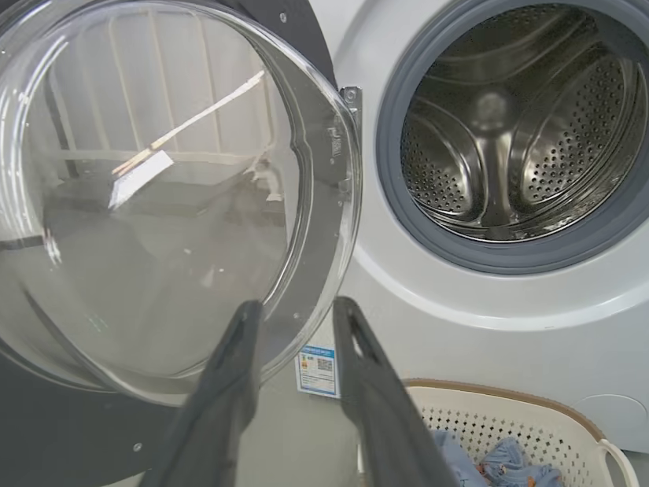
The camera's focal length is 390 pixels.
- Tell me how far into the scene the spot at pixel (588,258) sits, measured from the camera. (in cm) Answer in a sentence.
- Measured from the camera, the spot at pixel (588,258) is 47.3 cm away.
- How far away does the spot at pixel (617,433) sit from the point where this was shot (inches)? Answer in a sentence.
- Along the camera's viewing axis, the spot at pixel (617,433) is 21.5 in out.
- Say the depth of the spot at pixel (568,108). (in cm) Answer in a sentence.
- From the viewpoint of this photo, the spot at pixel (568,108) is 65.6 cm away.
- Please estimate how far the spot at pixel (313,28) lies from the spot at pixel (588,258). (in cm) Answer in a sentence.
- A straight line from the spot at pixel (313,28) to the spot at pixel (588,258) would be 40.9 cm long.
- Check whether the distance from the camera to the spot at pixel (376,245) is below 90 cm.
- Yes.
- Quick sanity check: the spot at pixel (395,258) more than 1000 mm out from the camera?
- No.
